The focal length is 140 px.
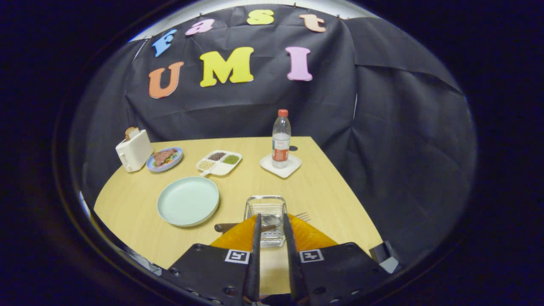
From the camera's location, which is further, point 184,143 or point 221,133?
point 221,133

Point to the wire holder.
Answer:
(265, 208)

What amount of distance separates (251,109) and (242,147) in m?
0.33

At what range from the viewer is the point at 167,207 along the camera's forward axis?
0.894ft

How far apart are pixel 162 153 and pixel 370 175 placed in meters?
1.21

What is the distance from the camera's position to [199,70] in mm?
612

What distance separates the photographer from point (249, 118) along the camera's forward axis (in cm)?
84.9

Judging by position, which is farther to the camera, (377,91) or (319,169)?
(377,91)

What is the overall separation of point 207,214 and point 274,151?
312mm

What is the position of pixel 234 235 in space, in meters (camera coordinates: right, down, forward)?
(-0.034, 0.075, 0.090)

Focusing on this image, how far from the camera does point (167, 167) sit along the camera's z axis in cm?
43.2

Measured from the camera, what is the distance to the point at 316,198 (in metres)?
0.37

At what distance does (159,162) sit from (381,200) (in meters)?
1.25

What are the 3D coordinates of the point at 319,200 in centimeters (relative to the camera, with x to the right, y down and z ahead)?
(12.6, 14.4, 35.9)

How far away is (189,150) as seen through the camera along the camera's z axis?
62.2cm

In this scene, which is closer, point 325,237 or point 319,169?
point 325,237

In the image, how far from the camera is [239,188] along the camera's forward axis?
1.335 feet

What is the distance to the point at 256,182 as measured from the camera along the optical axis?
0.43m
